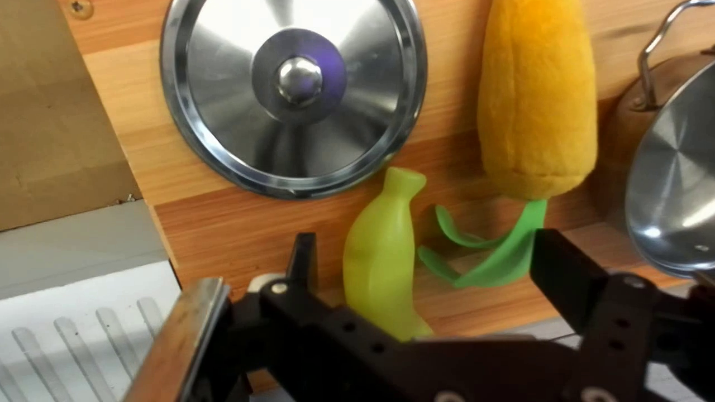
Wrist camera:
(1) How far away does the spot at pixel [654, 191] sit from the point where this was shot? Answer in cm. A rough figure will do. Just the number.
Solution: 17
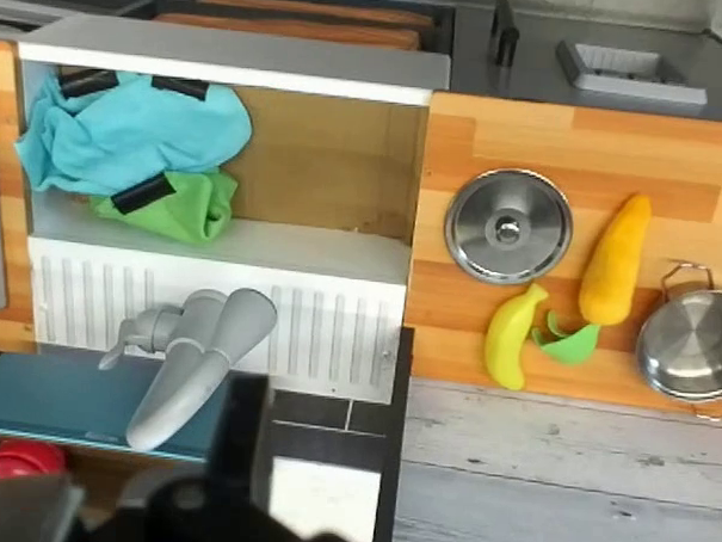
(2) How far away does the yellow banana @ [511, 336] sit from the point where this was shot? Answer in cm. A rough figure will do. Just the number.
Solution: 71
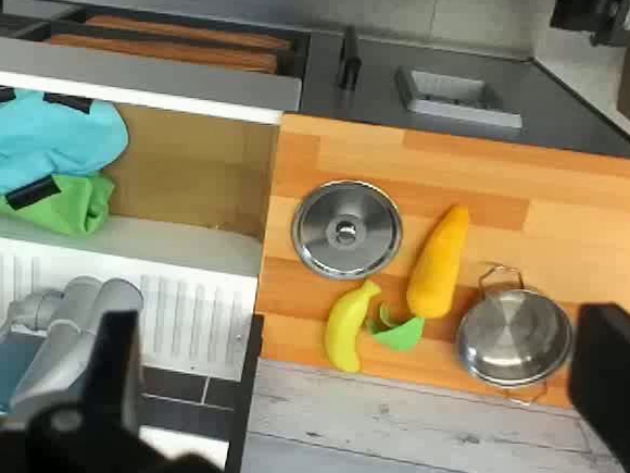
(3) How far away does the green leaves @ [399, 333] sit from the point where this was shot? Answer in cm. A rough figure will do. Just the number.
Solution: 73
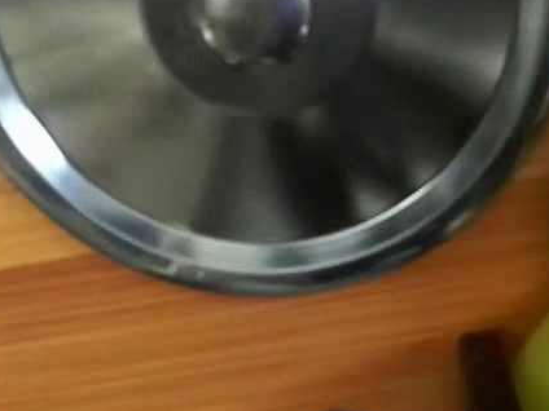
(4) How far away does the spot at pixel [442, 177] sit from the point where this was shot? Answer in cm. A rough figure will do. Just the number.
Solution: 16
